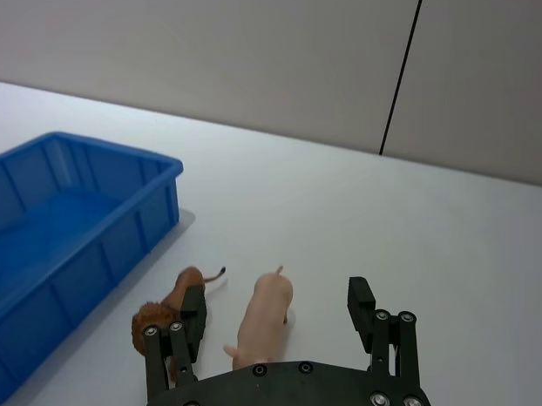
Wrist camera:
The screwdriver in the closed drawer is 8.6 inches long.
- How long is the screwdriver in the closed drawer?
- The screwdriver is 8.6 inches long.
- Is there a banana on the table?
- No, there isn't.
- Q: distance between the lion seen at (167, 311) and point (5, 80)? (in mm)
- 767mm
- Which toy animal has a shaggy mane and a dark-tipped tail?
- A lion.
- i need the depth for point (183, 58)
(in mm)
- 558mm
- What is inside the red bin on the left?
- The bin is blue, and no contents are visible.
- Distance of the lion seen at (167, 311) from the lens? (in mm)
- 209mm
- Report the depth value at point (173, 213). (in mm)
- 365mm
